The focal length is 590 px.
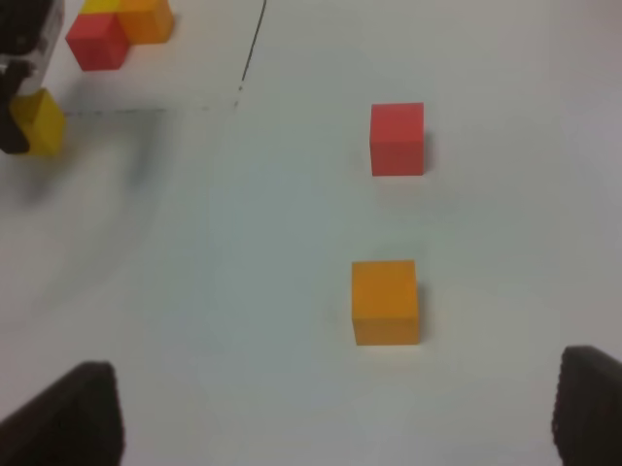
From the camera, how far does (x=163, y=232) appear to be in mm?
459

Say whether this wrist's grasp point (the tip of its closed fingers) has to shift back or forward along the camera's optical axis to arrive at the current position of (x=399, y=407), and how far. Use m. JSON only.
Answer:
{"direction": "forward", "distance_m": 0.237}

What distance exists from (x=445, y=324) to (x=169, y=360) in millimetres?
183

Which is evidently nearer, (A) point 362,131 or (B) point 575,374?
(B) point 575,374

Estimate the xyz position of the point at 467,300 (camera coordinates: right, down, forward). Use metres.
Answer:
(0.104, 0.045, 0.397)

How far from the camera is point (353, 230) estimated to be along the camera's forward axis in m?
0.44

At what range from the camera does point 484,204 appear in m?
0.45

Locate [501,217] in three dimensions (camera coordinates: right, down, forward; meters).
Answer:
(0.139, -0.012, 0.437)

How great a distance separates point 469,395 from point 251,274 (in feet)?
0.56

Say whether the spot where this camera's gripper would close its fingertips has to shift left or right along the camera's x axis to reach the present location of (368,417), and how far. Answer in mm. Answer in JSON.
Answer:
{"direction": "right", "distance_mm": 31}

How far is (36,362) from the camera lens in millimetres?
400

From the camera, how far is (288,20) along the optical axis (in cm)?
61.8

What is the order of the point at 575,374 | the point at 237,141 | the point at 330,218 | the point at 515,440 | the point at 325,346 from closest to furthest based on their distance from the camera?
1. the point at 575,374
2. the point at 515,440
3. the point at 325,346
4. the point at 330,218
5. the point at 237,141

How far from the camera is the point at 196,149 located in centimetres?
51.3

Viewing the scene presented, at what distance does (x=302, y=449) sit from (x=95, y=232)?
239mm

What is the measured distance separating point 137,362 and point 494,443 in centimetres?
22.7

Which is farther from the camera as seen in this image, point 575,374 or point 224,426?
point 224,426

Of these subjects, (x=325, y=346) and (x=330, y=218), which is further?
(x=330, y=218)

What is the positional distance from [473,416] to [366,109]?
0.927 feet

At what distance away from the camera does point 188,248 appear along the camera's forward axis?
17.63 inches

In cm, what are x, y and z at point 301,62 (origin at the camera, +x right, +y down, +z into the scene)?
(-1.1, -16.6, 57.3)

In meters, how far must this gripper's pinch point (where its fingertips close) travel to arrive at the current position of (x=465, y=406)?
0.26

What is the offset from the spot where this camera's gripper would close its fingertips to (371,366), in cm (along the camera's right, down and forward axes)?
(3.5, 5.4, 25.5)

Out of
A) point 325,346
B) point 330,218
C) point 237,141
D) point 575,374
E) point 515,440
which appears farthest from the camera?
point 237,141

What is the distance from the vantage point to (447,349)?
0.38m

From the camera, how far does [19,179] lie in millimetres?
511
